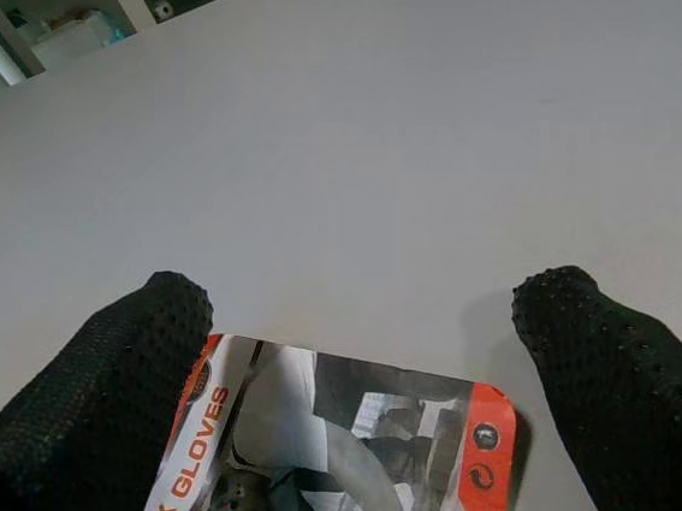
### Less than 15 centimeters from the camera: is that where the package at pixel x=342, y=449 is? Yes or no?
yes

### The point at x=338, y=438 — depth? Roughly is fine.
11 centimeters

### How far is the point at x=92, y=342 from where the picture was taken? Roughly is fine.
7 centimeters

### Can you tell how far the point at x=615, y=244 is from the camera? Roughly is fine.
12 centimeters

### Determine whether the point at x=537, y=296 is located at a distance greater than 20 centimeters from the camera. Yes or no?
no

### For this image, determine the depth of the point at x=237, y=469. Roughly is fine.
11 centimeters

